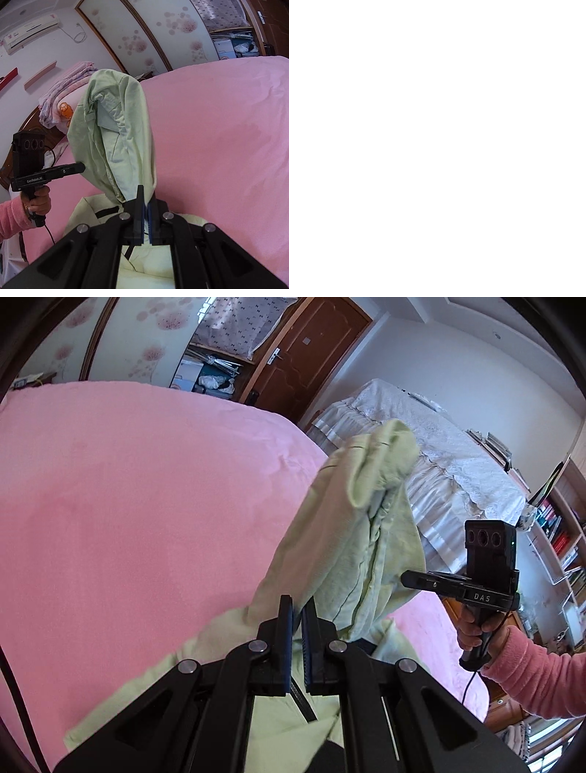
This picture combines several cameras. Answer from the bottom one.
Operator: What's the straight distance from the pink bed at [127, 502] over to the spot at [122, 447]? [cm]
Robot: 20.5 cm
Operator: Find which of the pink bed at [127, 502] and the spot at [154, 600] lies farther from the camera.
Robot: the pink bed at [127, 502]
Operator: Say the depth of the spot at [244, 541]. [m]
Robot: 0.364 m
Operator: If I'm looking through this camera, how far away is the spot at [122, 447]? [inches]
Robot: 14.4 in
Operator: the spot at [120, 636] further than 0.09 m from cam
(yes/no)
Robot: yes
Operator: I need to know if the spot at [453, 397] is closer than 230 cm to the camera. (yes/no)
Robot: yes
